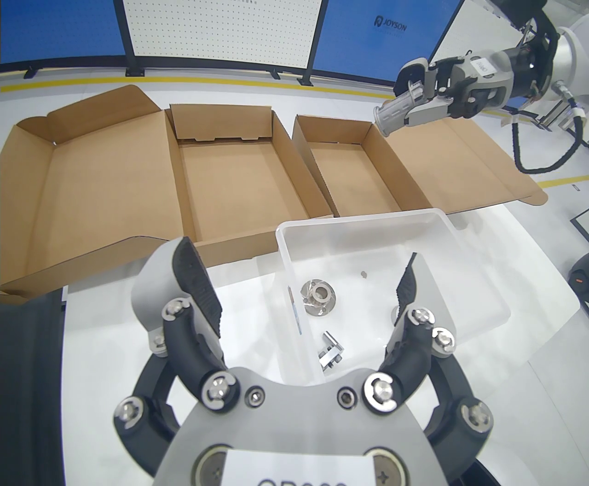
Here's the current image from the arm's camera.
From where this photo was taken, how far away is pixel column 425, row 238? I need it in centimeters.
It's roughly 40.5 centimetres from the lens.
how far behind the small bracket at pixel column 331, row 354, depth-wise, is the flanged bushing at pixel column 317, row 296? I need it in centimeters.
Just about 5.7 centimetres.
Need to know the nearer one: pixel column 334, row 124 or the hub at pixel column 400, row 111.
Looks like the hub at pixel column 400, row 111.
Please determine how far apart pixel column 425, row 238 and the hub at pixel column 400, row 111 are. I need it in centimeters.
Straight line: 23.2 centimetres.
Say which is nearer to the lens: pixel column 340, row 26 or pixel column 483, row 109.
Looks like pixel column 483, row 109.
